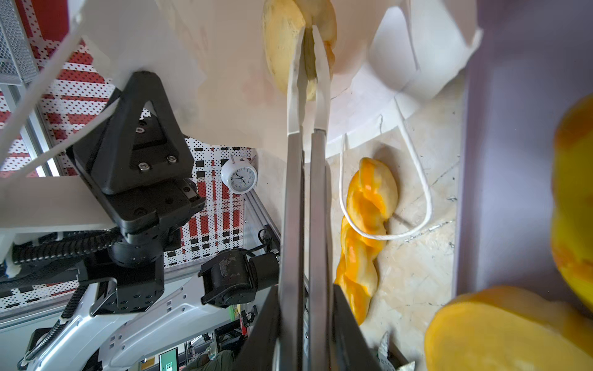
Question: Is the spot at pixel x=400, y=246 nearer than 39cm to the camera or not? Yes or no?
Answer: yes

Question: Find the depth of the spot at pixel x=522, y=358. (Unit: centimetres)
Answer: The depth is 9.2cm.

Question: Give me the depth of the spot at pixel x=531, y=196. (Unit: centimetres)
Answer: I'd estimate 11.6cm.

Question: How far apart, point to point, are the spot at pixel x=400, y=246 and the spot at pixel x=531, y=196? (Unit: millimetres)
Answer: Looks like 102mm.

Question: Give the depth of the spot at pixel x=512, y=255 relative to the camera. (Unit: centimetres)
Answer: 12.5cm.

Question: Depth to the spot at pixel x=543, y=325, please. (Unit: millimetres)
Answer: About 85mm from the camera.

